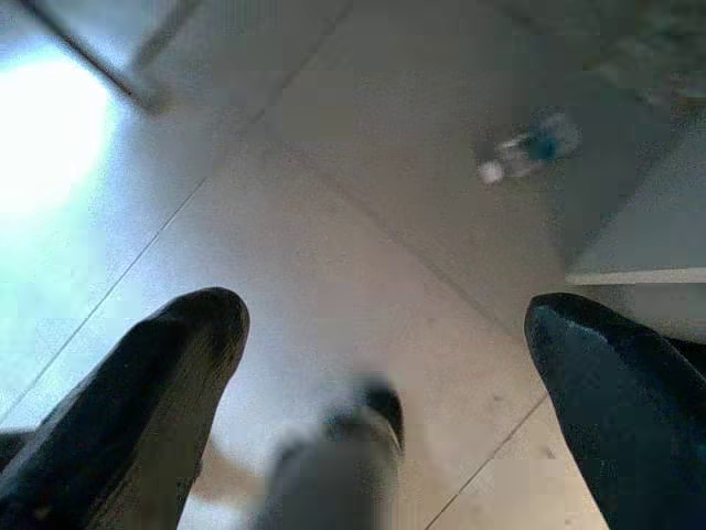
pixel x=450, y=478 distance from viewpoint: 62.8 centimetres
pixel x=600, y=448 camera distance: 7.4 centimetres
depth excess of pixel x=13, y=304 over pixel x=651, y=359: 62.5 centimetres
pixel x=291, y=402 depth value: 63.2 centimetres
pixel x=13, y=304 → pixel x=291, y=402 length: 46.3 centimetres
nearer of pixel x=40, y=272 and pixel x=591, y=335: pixel x=591, y=335
dist pixel x=591, y=335 to pixel x=450, y=478: 63.6 centimetres
direct distance pixel x=40, y=272–pixel x=600, y=448: 80.8 centimetres
